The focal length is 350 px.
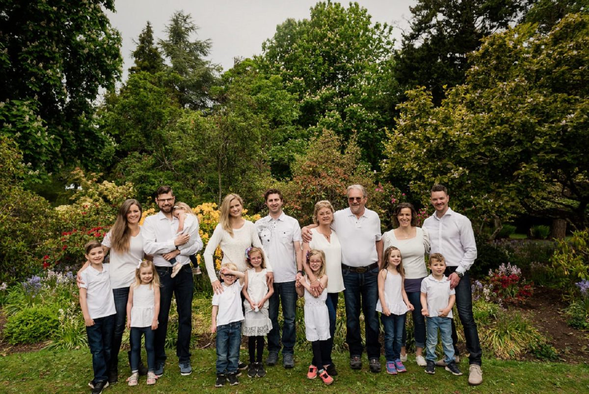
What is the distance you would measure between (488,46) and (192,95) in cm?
2227

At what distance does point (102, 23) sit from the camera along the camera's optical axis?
11.9m

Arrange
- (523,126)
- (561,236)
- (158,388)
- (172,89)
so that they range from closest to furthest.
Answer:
(158,388) → (523,126) → (561,236) → (172,89)

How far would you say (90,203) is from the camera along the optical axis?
30.9ft

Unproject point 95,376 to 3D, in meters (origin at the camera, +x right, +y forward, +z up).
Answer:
(-2.11, 3.72, -1.90)

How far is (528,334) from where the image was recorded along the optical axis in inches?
197

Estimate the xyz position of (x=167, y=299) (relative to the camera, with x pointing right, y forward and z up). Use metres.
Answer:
(-1.44, 3.97, -1.16)

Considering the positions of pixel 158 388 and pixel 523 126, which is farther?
pixel 523 126

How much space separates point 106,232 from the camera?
295 inches

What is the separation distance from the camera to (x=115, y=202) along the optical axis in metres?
11.9

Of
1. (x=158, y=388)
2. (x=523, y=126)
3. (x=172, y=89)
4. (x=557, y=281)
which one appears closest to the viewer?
(x=158, y=388)

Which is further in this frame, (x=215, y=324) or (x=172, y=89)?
(x=172, y=89)

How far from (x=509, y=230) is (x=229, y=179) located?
1621 cm

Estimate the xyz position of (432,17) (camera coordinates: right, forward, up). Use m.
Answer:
(5.71, 14.50, 7.42)

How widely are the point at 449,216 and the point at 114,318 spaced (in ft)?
12.9

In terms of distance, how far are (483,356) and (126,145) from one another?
47.8 feet

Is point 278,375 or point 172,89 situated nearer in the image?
point 278,375

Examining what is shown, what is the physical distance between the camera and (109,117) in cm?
1405

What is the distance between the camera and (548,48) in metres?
7.30

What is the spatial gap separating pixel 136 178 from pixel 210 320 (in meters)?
9.57

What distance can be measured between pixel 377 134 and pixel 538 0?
7.75 metres

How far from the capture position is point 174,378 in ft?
13.1

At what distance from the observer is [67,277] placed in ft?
22.3
